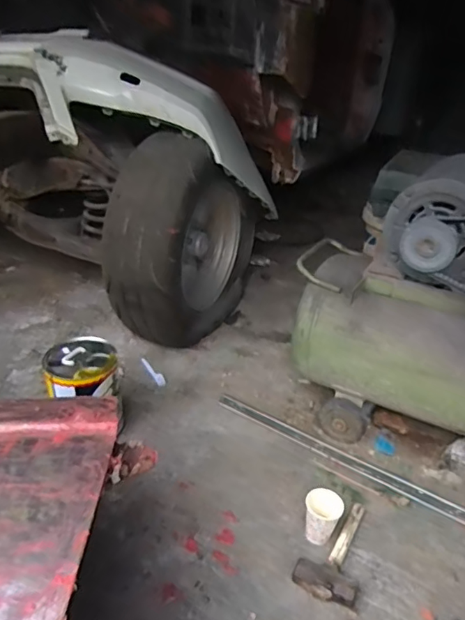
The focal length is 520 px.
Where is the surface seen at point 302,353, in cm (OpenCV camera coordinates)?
(16.1, 10.0, 120.3)

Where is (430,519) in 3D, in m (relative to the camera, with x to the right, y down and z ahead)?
(0.408, 0.432, 1.052)

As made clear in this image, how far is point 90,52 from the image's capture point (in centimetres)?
140.5

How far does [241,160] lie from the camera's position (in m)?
1.55

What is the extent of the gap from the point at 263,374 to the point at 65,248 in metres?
0.80

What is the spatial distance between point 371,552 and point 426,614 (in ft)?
0.45

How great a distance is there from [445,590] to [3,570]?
754mm

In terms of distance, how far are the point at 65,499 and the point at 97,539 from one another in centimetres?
35.5

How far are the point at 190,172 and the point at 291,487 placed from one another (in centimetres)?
81.0

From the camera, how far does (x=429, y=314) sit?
1.07 m

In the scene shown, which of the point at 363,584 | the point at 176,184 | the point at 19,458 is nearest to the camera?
the point at 19,458

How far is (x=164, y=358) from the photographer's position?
5.019 feet

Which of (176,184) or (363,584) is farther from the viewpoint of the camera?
(176,184)

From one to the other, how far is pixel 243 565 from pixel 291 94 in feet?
5.24

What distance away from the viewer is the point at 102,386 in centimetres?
114.5

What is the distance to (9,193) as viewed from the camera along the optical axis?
5.706ft

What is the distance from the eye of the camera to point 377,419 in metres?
1.29

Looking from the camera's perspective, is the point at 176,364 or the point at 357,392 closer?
the point at 357,392

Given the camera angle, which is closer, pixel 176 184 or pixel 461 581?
pixel 461 581

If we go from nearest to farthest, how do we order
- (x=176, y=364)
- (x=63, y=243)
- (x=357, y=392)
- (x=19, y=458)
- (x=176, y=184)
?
(x=19, y=458)
(x=357, y=392)
(x=176, y=184)
(x=176, y=364)
(x=63, y=243)

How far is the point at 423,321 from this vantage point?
1.07m

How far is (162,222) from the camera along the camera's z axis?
1349 millimetres

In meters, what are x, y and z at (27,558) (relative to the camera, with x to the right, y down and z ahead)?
(-0.241, 0.293, 0.605)
